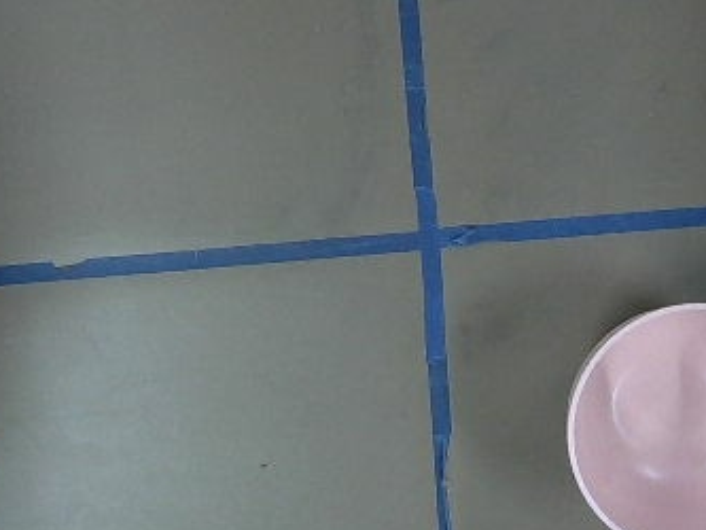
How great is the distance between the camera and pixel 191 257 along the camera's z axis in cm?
50.2

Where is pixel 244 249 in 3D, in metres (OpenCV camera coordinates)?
(-0.055, -0.008, 0.501)

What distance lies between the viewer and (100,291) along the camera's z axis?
0.50 m

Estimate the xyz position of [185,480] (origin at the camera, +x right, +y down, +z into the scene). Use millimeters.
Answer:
(-86, 110, 511)

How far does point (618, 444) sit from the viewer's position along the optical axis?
50.4 centimetres

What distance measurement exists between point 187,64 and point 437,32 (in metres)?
0.13

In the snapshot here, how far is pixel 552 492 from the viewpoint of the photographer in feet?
1.68

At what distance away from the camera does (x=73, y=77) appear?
495 mm

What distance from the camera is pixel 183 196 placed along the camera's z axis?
0.50 metres

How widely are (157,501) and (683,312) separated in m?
0.28

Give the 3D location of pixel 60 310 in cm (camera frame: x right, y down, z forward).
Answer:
(-14.8, 2.3, 50.4)

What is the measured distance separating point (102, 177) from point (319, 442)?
17.4 centimetres

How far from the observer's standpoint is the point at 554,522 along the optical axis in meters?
0.51

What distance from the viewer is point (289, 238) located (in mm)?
501

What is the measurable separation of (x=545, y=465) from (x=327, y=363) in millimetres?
125

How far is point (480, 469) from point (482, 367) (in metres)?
0.05

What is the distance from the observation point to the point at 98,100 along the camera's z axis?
49.6 cm

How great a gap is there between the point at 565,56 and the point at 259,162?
0.16 meters
